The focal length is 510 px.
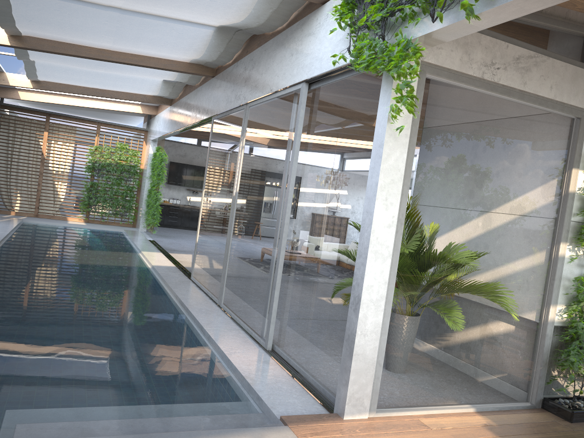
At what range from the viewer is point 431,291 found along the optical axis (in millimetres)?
3947

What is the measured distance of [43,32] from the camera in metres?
7.03

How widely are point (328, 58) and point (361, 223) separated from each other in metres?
1.70

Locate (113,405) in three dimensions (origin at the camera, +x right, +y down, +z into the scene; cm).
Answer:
(-126, 132, 357)

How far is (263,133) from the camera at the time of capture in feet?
19.7

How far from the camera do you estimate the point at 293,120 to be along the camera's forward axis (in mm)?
5179

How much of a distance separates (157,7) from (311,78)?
203 cm

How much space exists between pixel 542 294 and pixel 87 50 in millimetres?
7083

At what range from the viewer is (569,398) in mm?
4597

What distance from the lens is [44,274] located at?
298 inches

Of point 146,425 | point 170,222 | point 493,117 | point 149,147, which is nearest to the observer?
point 146,425

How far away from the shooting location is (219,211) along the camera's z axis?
736cm

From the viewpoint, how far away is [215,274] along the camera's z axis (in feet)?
23.6

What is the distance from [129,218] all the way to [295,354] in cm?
1228

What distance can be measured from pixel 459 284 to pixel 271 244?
80.4 inches

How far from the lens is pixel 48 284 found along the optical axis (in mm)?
6952

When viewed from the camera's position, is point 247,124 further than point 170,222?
No

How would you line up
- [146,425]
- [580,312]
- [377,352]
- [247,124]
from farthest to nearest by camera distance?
[247,124]
[580,312]
[377,352]
[146,425]

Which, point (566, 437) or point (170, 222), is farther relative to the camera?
point (170, 222)

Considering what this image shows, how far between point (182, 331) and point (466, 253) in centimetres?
319

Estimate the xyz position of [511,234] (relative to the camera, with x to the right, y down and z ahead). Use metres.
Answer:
(1.83, 0.13, 4.22)

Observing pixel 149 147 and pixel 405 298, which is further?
pixel 149 147

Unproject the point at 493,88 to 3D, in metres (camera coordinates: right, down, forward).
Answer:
(1.58, -1.02, 3.96)
